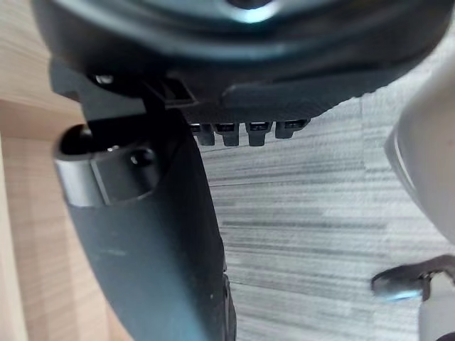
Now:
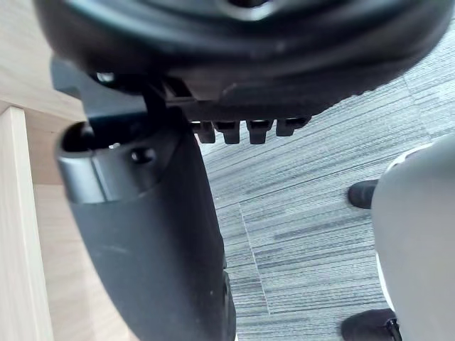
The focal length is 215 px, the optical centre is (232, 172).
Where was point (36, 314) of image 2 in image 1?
[5, 250]
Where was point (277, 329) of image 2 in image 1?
hidden
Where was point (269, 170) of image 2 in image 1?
[231, 165]
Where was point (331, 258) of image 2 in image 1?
[258, 251]
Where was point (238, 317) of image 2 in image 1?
hidden
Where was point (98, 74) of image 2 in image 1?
on the gripper
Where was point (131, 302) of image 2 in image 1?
on the gripper
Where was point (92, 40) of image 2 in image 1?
on the gripper
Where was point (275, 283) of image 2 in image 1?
hidden
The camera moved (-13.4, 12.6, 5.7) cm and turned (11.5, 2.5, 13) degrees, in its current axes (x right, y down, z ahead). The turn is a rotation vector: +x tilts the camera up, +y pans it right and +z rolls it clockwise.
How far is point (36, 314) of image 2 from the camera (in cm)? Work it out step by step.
In image 1: (5, 250)
Lens distortion: too large to triangulate
Depth ≈ 26.7 cm
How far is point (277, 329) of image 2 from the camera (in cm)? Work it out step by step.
In image 1: hidden, so can't triangulate
Depth ≈ 58.5 cm
